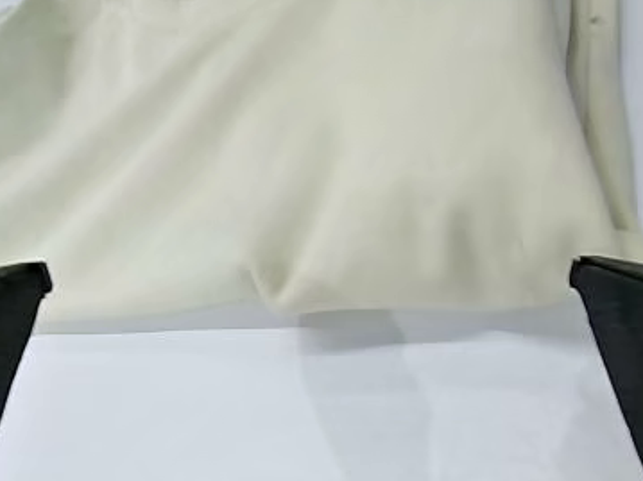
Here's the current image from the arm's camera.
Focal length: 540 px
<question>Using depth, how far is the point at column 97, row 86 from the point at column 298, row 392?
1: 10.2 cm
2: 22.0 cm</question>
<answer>2: 22.0 cm</answer>
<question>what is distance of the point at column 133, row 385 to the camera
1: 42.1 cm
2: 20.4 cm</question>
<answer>2: 20.4 cm</answer>
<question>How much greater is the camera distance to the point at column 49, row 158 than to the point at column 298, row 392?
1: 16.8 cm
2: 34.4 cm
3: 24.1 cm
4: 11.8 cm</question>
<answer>4: 11.8 cm</answer>
